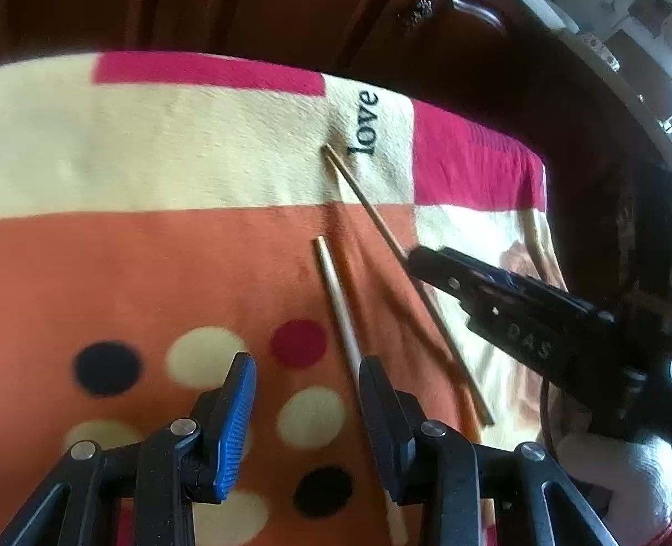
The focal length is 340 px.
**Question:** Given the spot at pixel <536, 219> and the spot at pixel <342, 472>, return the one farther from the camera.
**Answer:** spot at pixel <536, 219>

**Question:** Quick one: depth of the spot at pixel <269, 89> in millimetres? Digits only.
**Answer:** 203

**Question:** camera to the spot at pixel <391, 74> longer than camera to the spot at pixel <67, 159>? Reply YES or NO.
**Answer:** YES

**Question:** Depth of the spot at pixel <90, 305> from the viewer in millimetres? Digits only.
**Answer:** 138

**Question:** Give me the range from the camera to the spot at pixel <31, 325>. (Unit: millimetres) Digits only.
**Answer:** 117

